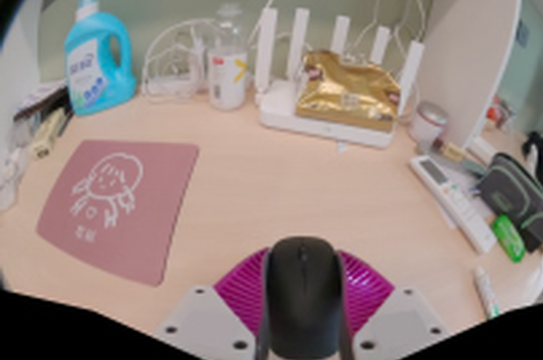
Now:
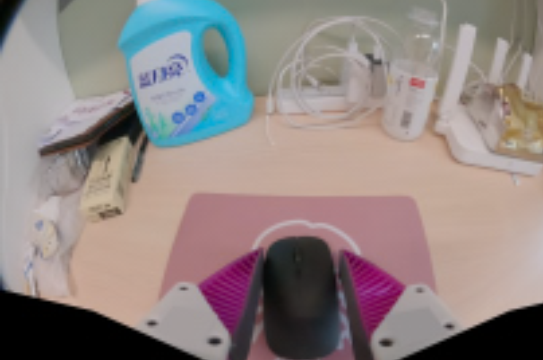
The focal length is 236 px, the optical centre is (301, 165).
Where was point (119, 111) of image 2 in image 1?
[61, 90]
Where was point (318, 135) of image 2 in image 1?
[163, 107]
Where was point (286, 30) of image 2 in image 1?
[162, 33]
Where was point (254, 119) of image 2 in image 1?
[133, 98]
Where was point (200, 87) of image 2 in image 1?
[99, 74]
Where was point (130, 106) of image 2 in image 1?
[67, 86]
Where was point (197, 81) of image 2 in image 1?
[98, 71]
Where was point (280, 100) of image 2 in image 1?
[149, 84]
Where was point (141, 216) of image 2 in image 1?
[56, 154]
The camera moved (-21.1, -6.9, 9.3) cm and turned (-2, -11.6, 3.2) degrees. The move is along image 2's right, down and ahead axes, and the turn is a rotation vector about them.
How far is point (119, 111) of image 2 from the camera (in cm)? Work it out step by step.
Match in image 1: (61, 90)
Lens distortion: too large to triangulate
Depth ~ 28.7 cm
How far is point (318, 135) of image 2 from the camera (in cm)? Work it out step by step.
Match in image 1: (163, 107)
Lens distortion: too large to triangulate
Depth ~ 33.3 cm
